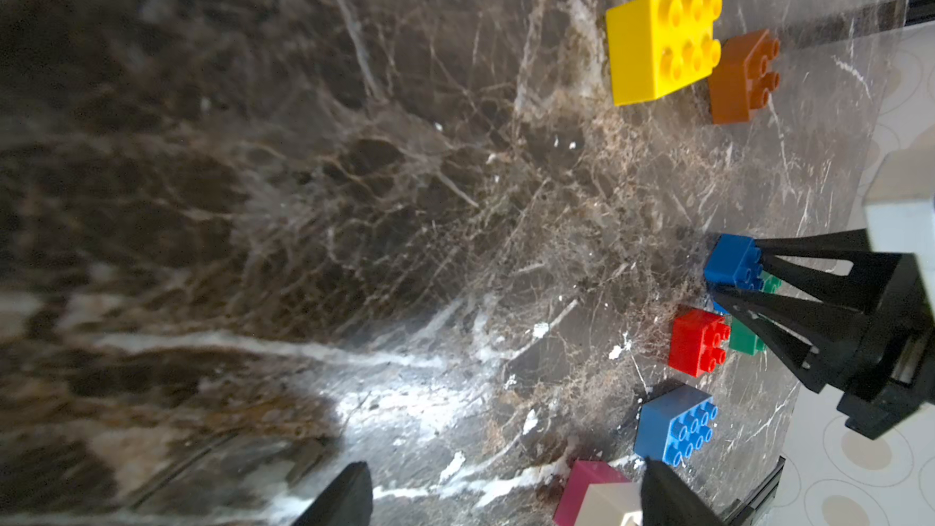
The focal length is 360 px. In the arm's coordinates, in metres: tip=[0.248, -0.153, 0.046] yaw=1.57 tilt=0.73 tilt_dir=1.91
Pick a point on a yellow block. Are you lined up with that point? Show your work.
Yellow block: pixel (663, 45)
Where the gripper would land, going straight down: (435, 416)
Error right in the image ≈ 0.089 m
Error up in the image ≈ 0.119 m
Image right, in the arm's axes = (cos(yaw), sin(yaw)) = (cos(1.57), sin(1.57)) = (0.001, 1.000)
Image up, in the arm's axes = (-sin(yaw), cos(yaw)) = (-1.000, 0.001)
Move = error right × image right + error up × image up = 0.089 × (0.001, 1.000) + 0.119 × (-1.000, 0.001) = (-0.119, 0.089) m
New position = tip + move = (0.248, -0.153) + (-0.119, 0.089) = (0.129, -0.064) m
Distance to move = √((-0.119)² + 0.089²) = 0.149 m
Lined up (within 0.02 m)? 0.149 ≥ 0.02, so no
